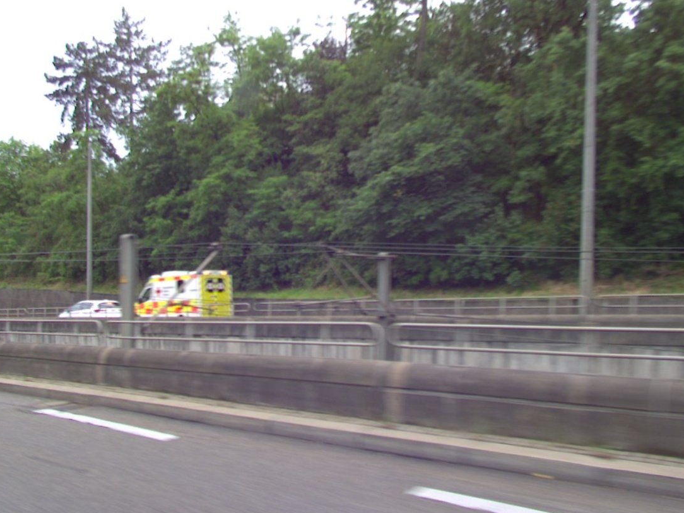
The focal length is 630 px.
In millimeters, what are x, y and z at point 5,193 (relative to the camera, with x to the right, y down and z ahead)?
(-31895, -5892, 57660)

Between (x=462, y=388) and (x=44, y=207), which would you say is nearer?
(x=462, y=388)

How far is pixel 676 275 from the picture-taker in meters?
22.7

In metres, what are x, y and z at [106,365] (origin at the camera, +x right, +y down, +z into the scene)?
(-3.67, 1.64, 9.44)

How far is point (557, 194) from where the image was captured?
24.7 m

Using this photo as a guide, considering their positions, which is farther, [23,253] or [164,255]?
[23,253]

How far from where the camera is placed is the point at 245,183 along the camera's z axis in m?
36.2

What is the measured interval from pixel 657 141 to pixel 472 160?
8544 millimetres

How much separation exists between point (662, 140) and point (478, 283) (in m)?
8.31

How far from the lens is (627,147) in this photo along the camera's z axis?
2304cm

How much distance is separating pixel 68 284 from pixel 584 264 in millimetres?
36121

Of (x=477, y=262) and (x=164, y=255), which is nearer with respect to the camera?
(x=477, y=262)

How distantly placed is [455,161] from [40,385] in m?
20.1

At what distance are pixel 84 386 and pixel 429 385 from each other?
5.67m

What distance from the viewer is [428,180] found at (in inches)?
1205

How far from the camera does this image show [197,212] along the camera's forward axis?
34888mm

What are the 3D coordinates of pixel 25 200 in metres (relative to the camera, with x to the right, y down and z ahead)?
(-31.84, -5.52, 61.23)

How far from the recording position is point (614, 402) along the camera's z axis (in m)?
5.47

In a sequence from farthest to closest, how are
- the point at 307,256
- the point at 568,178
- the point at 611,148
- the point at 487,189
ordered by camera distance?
the point at 307,256, the point at 487,189, the point at 568,178, the point at 611,148

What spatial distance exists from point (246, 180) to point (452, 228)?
46.4ft

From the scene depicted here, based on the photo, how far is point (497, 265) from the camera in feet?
84.0

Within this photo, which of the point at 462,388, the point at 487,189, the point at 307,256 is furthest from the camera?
the point at 307,256

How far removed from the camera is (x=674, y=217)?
22.2 m
